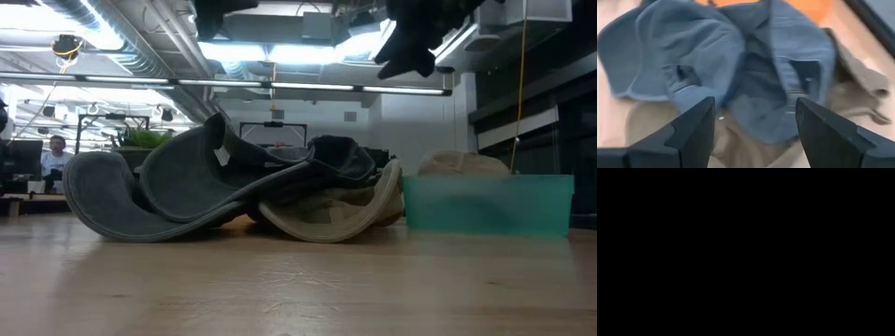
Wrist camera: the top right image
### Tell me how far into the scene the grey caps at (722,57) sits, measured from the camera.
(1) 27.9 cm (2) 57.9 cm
(1)

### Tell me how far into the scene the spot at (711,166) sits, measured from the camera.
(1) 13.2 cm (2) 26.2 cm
(2)

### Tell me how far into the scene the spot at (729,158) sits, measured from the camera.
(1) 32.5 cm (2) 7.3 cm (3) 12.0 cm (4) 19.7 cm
(1)

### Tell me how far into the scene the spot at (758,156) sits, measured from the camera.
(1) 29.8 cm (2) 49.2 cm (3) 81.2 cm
(1)

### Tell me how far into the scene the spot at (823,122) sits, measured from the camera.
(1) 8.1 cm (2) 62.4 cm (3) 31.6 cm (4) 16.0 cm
(1)

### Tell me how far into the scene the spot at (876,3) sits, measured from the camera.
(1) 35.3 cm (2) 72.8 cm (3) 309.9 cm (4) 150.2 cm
(4)

